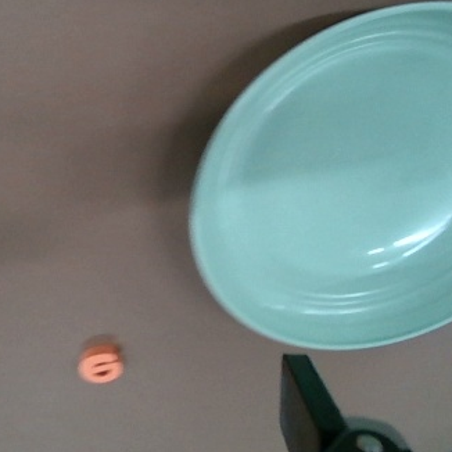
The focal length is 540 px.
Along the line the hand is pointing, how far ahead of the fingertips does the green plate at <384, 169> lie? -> Estimated 12.3 centimetres.
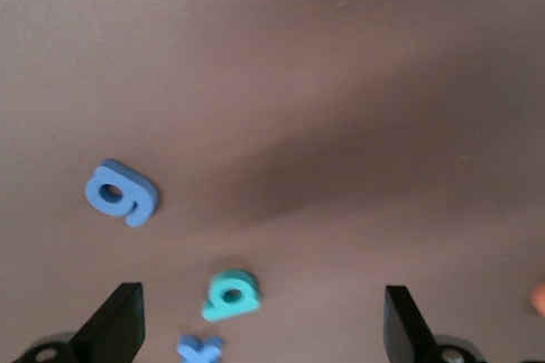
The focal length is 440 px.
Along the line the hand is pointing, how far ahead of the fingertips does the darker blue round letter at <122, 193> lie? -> Estimated 4.9 centimetres.
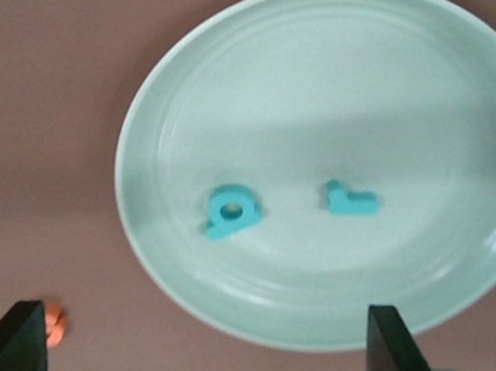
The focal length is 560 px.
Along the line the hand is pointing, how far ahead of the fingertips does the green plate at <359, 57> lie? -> Estimated 9.3 centimetres.
